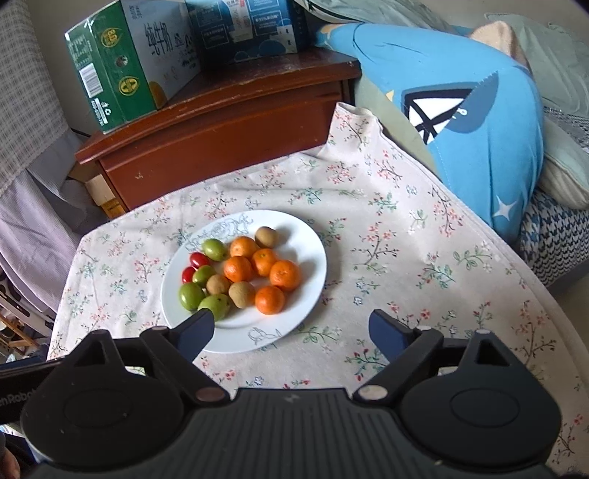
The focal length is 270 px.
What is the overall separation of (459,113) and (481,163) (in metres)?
0.05

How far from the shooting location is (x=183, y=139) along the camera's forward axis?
40.1 cm

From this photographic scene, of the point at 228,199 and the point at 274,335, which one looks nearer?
the point at 274,335

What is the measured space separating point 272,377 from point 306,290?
0.317 feet

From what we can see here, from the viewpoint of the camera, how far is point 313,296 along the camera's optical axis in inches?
10.82

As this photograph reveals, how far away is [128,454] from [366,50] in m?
0.43

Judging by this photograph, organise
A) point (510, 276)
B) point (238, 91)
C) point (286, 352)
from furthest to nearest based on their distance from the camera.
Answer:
point (238, 91) > point (286, 352) > point (510, 276)

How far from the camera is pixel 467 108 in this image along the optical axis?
17.7 cm

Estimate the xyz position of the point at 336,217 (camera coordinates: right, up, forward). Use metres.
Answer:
(0.057, 0.030, 0.368)

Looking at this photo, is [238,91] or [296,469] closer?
[296,469]

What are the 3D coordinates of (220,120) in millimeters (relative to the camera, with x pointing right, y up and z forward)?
(-115, 186, 393)

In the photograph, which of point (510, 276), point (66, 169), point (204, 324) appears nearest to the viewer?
point (204, 324)

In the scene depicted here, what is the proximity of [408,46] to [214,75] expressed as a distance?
0.39 meters

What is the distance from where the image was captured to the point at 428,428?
0.04 meters

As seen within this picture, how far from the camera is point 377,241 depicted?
1.074ft

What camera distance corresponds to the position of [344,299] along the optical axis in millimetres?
279

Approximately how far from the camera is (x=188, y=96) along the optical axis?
0.36 meters

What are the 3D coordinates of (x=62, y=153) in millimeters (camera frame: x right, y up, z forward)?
(-585, 223, 490)

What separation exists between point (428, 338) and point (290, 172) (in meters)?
0.40

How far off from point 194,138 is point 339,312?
1.122ft

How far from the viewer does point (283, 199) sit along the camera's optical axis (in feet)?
1.32

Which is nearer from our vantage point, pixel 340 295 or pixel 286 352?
pixel 286 352

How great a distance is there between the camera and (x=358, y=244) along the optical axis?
1.081 ft
